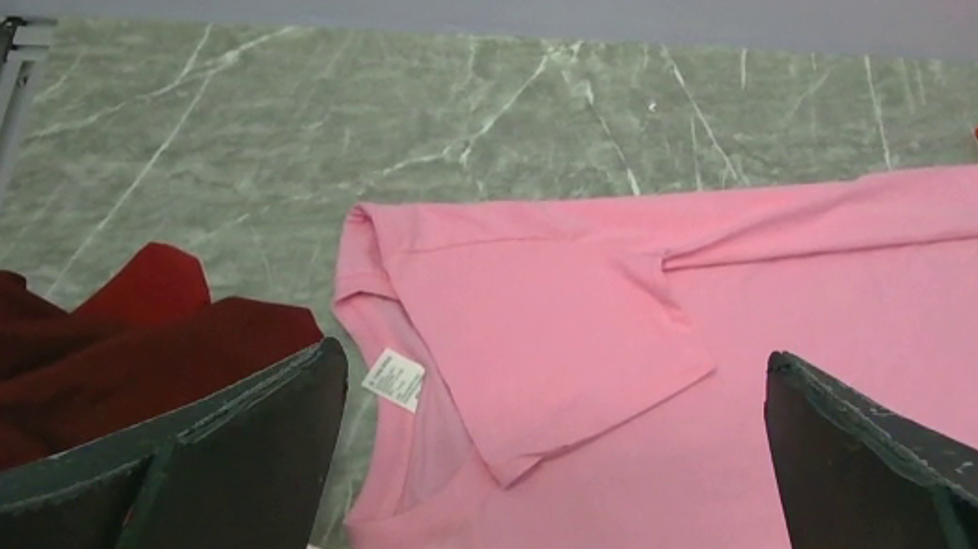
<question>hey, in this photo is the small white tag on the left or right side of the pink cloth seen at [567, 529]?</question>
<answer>left</answer>
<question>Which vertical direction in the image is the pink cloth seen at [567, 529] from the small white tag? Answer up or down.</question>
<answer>down</answer>
